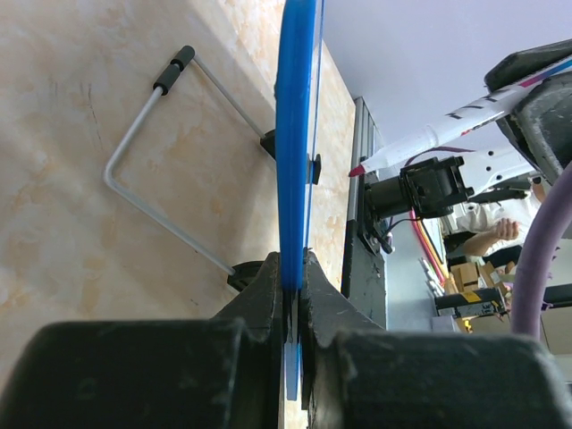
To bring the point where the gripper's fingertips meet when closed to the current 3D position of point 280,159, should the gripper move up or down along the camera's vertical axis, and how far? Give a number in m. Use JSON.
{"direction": "up", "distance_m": 0.030}

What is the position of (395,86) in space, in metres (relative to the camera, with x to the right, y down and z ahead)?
(0.227, -0.278, 0.751)

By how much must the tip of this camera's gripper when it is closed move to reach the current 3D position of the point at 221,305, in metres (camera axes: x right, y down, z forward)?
(-0.049, 0.043, 0.090)

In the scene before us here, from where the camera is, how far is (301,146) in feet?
0.22

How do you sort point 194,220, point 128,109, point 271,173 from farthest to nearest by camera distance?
point 271,173 → point 194,220 → point 128,109

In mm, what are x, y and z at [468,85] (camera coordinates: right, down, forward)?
(375, -273, 728)

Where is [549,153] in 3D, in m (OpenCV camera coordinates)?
(0.110, -0.026, 0.147)

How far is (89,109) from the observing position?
0.631 feet

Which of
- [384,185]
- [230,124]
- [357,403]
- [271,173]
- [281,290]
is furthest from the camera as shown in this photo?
[384,185]

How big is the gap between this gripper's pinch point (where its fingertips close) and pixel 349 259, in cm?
32.1

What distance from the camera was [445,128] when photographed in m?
0.13

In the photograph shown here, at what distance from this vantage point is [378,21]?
66.5 centimetres

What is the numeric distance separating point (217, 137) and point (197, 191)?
0.202ft

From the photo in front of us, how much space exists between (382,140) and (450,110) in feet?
0.54

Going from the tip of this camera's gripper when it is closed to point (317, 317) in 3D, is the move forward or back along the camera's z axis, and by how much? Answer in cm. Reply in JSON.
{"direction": "back", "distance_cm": 7.0}

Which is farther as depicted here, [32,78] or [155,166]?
[155,166]

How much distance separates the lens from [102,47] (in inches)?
8.30

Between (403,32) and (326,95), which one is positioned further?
(403,32)

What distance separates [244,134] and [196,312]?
0.565 ft

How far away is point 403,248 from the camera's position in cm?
75.9

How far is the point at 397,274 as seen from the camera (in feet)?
2.15

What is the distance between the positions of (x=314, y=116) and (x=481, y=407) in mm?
492

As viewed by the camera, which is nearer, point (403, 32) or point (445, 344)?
point (445, 344)

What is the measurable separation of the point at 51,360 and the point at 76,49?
21.8 centimetres

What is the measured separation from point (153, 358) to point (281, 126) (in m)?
0.05

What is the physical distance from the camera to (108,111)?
202 millimetres

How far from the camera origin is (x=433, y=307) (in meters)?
0.87
